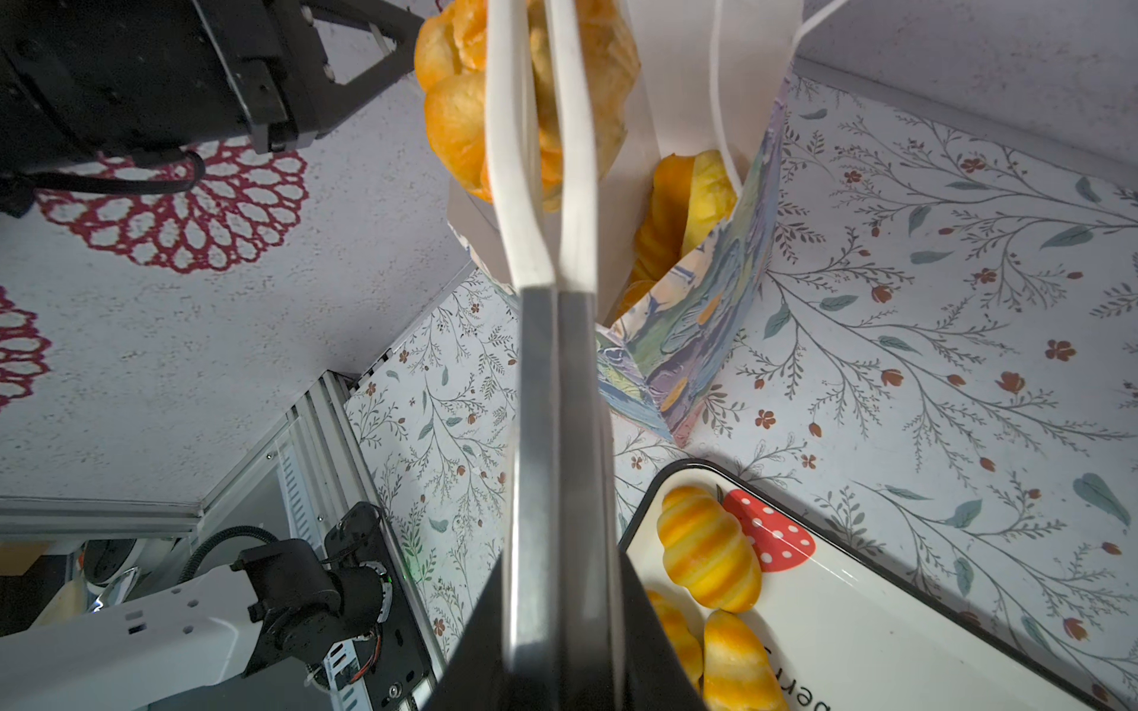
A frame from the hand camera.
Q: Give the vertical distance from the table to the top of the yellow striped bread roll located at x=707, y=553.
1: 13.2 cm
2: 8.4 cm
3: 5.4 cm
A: 3
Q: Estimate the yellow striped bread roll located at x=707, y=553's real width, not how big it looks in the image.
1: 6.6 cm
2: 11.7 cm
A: 1
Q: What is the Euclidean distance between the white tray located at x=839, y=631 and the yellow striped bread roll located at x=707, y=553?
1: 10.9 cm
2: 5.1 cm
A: 1
